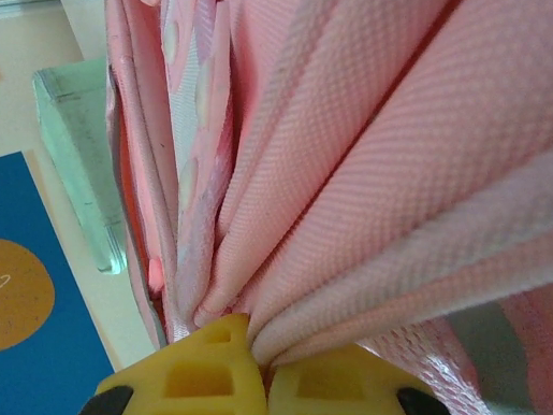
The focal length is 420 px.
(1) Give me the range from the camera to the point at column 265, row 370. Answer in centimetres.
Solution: Maybe 7.0cm.
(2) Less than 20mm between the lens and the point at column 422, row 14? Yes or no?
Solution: No
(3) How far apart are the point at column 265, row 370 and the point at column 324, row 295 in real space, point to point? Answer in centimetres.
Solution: I get 1.9cm.
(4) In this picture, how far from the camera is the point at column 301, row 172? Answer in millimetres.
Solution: It's about 63mm away.
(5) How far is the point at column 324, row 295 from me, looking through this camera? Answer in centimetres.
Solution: Close to 6.1cm.
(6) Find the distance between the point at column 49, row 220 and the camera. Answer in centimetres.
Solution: Its depth is about 63.8cm.
